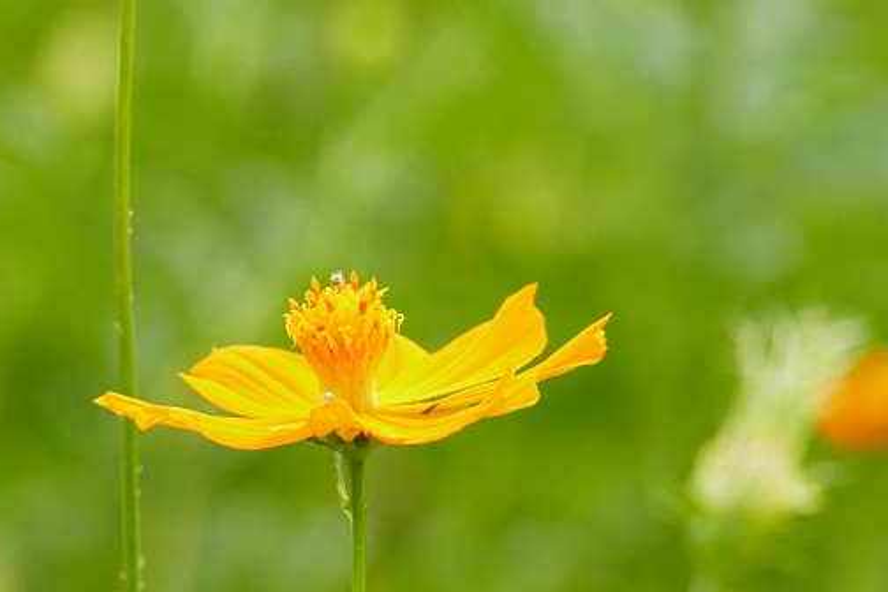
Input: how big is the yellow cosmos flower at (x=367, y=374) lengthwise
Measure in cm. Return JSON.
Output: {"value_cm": 5.3}
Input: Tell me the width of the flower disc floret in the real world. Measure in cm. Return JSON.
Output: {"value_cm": 1.2}
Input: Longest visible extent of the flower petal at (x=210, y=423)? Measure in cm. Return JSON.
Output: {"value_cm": 2.1}
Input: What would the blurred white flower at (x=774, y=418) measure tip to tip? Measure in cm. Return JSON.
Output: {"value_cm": 3.1}
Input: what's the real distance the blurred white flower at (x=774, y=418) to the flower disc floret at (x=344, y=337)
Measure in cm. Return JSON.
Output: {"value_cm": 10.2}
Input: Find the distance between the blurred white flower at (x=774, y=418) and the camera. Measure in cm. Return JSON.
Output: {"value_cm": 40.6}
